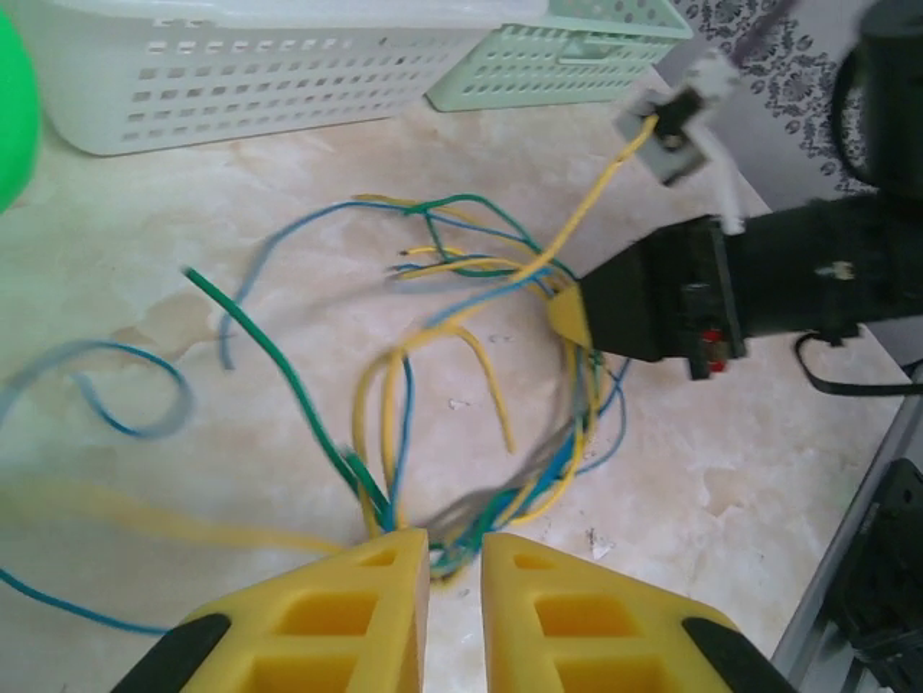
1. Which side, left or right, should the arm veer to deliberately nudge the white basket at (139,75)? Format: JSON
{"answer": "left"}
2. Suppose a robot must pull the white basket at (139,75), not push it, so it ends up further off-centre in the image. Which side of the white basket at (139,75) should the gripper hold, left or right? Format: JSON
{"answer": "left"}
